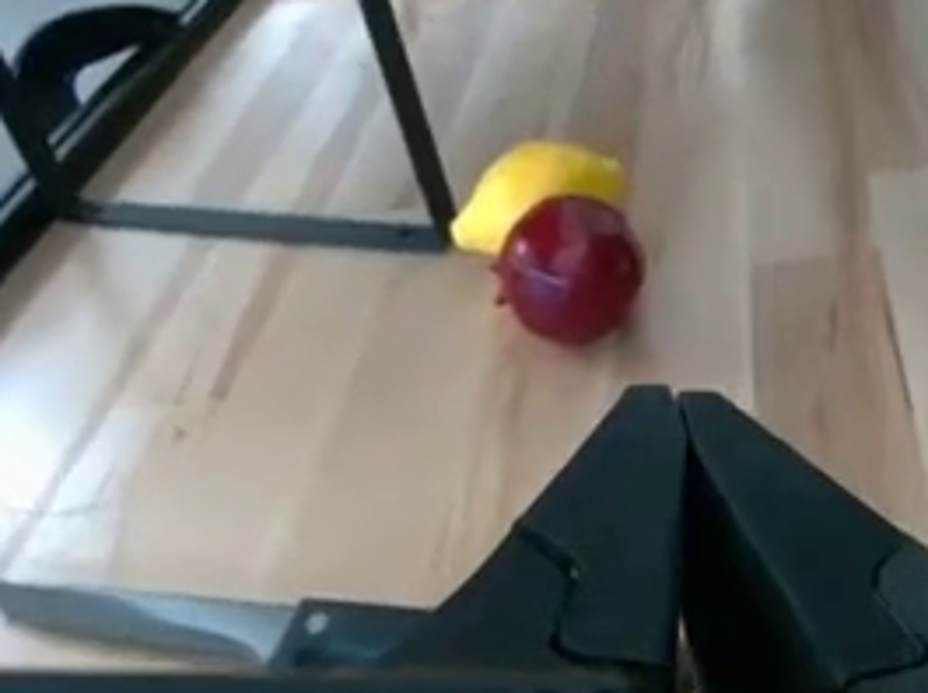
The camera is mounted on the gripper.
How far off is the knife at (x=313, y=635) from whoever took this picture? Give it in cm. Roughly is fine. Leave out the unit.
28
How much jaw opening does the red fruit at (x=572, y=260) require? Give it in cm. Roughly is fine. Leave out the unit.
4
